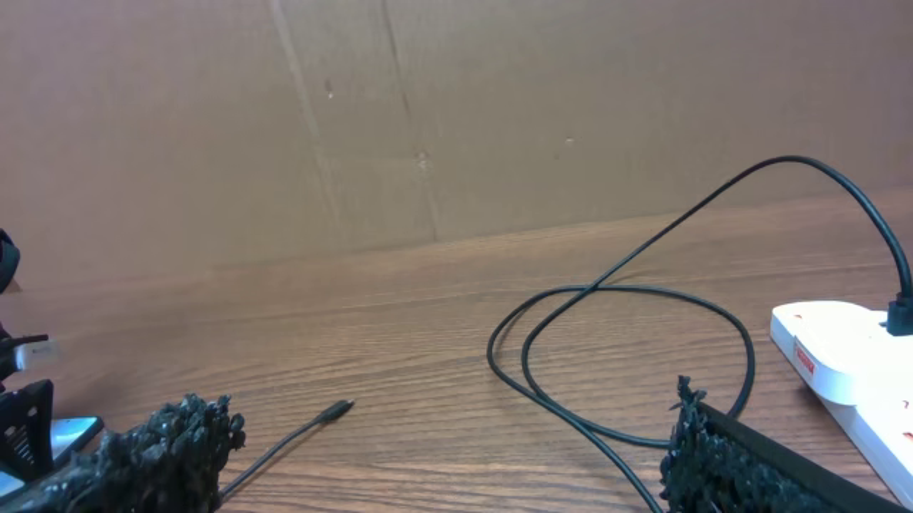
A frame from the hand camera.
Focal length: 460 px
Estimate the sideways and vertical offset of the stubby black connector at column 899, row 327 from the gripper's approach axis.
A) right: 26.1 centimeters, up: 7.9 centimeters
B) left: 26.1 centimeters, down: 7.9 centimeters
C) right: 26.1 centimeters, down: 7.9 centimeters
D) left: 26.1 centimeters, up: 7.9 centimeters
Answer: C
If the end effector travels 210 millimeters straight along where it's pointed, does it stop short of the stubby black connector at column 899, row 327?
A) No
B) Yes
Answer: A
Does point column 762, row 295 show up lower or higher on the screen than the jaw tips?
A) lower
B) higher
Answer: B
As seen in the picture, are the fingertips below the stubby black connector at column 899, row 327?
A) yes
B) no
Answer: A
